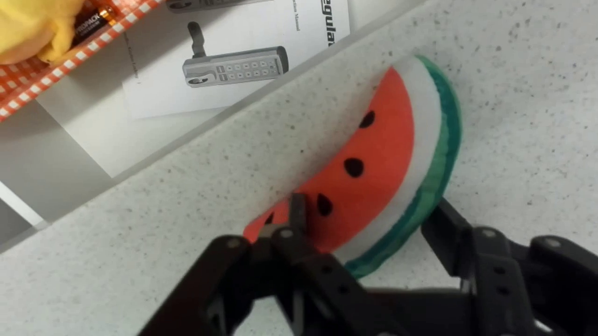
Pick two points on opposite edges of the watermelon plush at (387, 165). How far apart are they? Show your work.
True span ≈ 4.5 cm
Endpoints: (351, 137), (436, 203)
Span in pixels = √((436 - 351)² + (203 - 137)²) = 108 px
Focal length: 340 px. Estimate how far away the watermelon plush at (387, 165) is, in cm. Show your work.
Depth = focal length × true span / span in pixels = 340 × 4.5 / 108 = 14.2 cm
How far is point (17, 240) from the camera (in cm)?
22.7
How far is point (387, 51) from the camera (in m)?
0.152
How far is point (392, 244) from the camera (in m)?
0.141
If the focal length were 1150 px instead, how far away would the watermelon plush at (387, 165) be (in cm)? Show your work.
Depth = focal length × true span / span in pixels = 1150 × 4.5 / 108 = 47.9 cm
